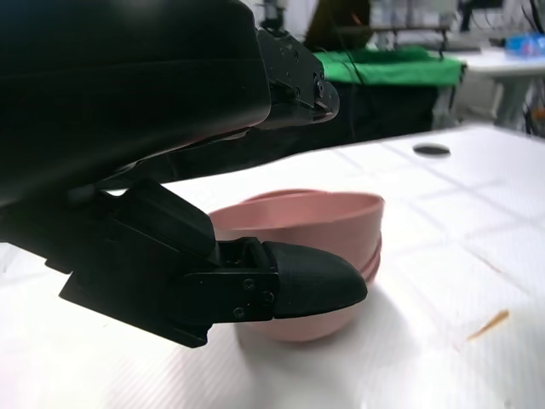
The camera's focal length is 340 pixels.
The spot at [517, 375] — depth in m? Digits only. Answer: 0.209
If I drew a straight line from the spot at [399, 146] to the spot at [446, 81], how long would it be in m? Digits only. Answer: 0.470
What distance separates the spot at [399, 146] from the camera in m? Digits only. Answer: 0.601
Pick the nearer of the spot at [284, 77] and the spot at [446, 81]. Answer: spot at [284, 77]
